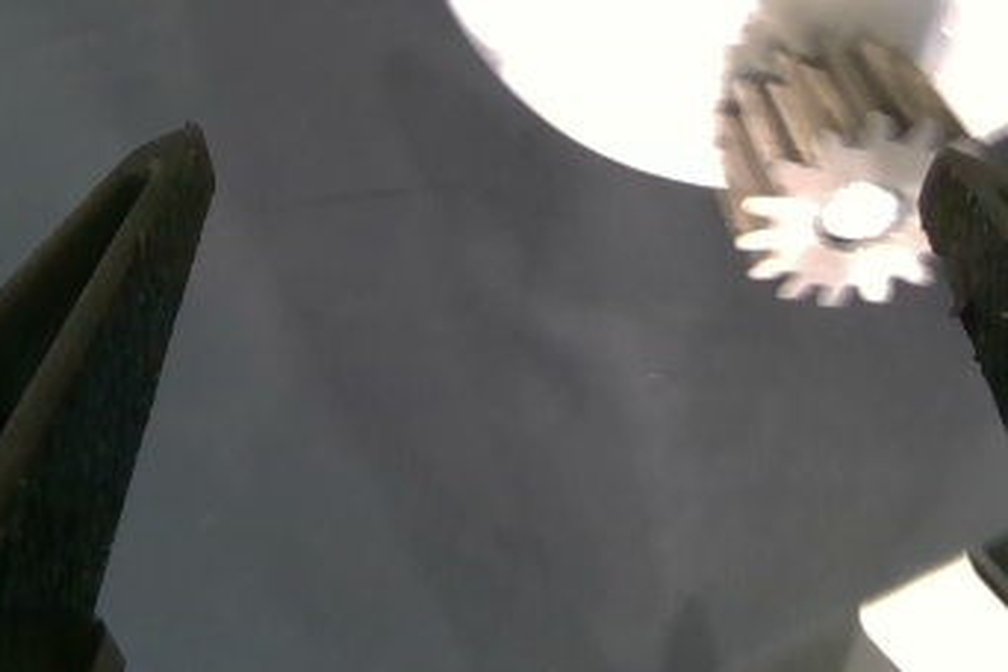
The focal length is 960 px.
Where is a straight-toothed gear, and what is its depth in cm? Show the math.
Location: (826, 166)
Endpoints: (837, 49), (849, 297)
Size in the image = √((849 - 837)² + (297 - 49)²) = 248 px
Physical size ≈ 4.3 cm
Depth = focal length · physical size / size in the image = 960 · 4.3 / 248 = 16.6 cm
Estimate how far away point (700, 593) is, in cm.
30.2
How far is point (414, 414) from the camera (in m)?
0.24
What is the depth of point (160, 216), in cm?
10.5
